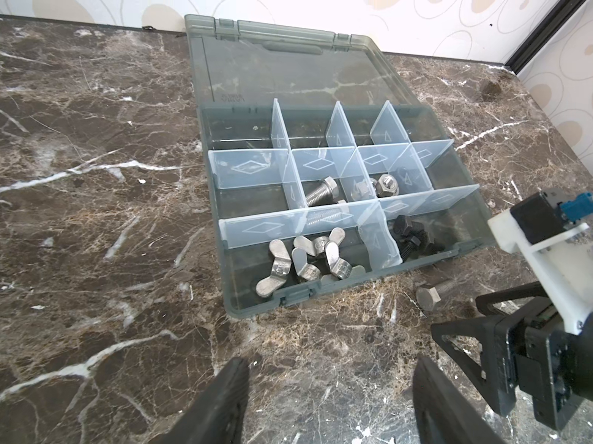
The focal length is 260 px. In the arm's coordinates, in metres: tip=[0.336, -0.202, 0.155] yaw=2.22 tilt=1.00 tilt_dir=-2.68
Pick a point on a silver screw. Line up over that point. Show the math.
Silver screw: at (326, 190)
Where the gripper would land: (282, 374)
Offset right in the image ≈ 0.031 m
Offset up in the image ≈ 0.168 m
Image right, in the arm's axes = (cos(yaw), sin(yaw)) = (cos(2.22), sin(2.22)) = (-0.605, 0.797)
Image up, in the arm's axes = (-sin(yaw), cos(yaw)) = (-0.797, -0.605)
Move = offset right · image right + offset up · image up = 0.031 · (-0.605, 0.797) + 0.168 · (-0.797, -0.605) = (-0.153, -0.077) m
New position = tip + move = (0.336, -0.202) + (-0.153, -0.077) = (0.183, -0.279) m
Length of the move = √((-0.153)² + (-0.077)²) = 0.171 m
Lined up before the move (within 0.02 m)? 0.171 ≥ 0.02, so no
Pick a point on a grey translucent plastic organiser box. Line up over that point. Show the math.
Grey translucent plastic organiser box: at (283, 136)
Where the gripper would land: (282, 374)
Offset right in the image ≈ -0.024 m
Offset up in the image ≈ 0.194 m
Image right, in the arm's axes = (cos(yaw), sin(yaw)) = (cos(2.22), sin(2.22)) = (-0.605, 0.797)
Image up, in the arm's axes = (-sin(yaw), cos(yaw)) = (-0.797, -0.605)
Move = offset right · image right + offset up · image up = -0.024 · (-0.605, 0.797) + 0.194 · (-0.797, -0.605) = (-0.140, -0.136) m
New position = tip + move = (0.336, -0.202) + (-0.140, -0.136) = (0.196, -0.338) m
Length of the move = √((-0.140)² + (-0.136)²) = 0.195 m
Lined up before the move (within 0.02 m)? 0.195 ≥ 0.02, so no
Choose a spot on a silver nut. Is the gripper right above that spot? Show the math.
Silver nut: at (428, 296)
Where the gripper would land: (282, 374)
Offset right in the image ≈ 0.142 m
Offset up in the image ≈ 0.067 m
Image right, in the arm's axes = (cos(yaw), sin(yaw)) = (cos(2.22), sin(2.22)) = (-0.605, 0.797)
Image up, in the arm's axes = (-sin(yaw), cos(yaw)) = (-0.797, -0.605)
Move = offset right · image right + offset up · image up = 0.142 · (-0.605, 0.797) + 0.067 · (-0.797, -0.605) = (-0.139, 0.073) m
New position = tip + move = (0.336, -0.202) + (-0.139, 0.073) = (0.197, -0.129) m
Length of the move = √((-0.139)² + 0.073²) = 0.157 m
Lined up (within 0.02 m)? 0.157 ≥ 0.02, so no
